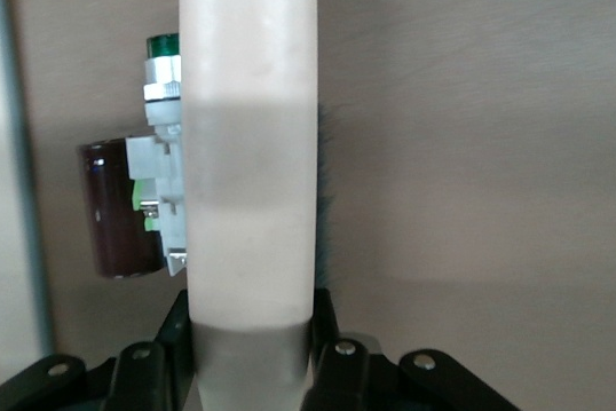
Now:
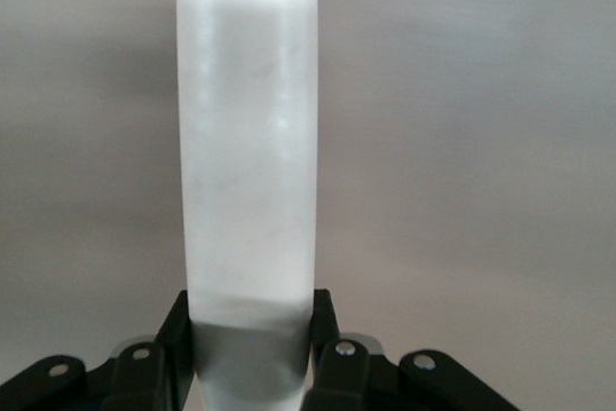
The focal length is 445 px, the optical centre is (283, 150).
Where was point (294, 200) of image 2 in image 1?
moved
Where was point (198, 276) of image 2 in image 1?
moved
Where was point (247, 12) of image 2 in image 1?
moved
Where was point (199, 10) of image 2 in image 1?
moved
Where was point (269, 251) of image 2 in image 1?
moved
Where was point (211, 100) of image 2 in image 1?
moved
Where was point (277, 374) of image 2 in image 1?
moved
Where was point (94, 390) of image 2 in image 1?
on the gripper
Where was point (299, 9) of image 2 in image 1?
moved
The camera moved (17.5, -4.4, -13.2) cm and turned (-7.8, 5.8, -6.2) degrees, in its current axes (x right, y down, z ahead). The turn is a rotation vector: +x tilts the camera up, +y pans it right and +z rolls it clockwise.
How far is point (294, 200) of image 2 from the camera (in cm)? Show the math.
Match in image 1: it moved, so can't triangulate
Estimated depth ≈ 11.1 cm
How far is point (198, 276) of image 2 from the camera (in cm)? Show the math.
Match in image 1: it moved, so can't triangulate
Estimated depth ≈ 11.6 cm
